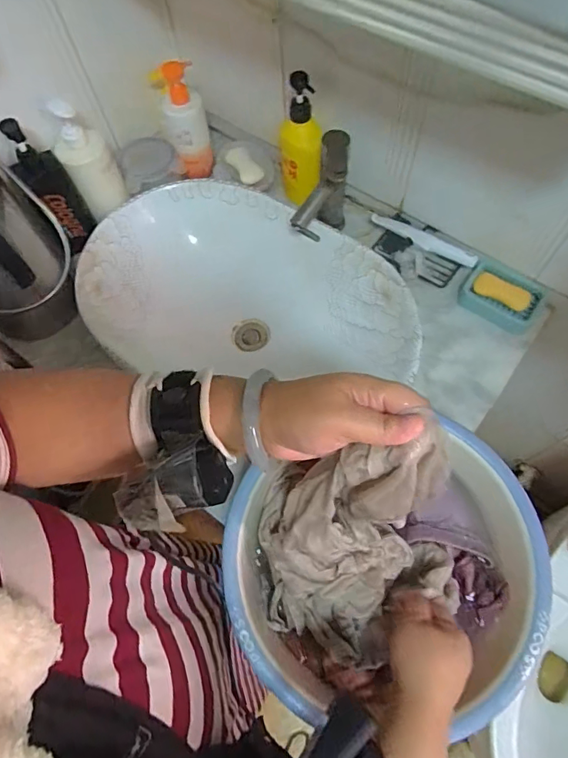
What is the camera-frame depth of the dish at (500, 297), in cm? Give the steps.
Edge pixels: (465, 278), (535, 316)
Real size across the line of sight ≈ 13.0 cm
Size in pixels = √((535 - 465)² + (316 - 278)²) = 80 px
Focal length ≈ 470 px
Depth = focal length × real size / size in pixels = 470 × 13.0 / 80 = 76.4 cm
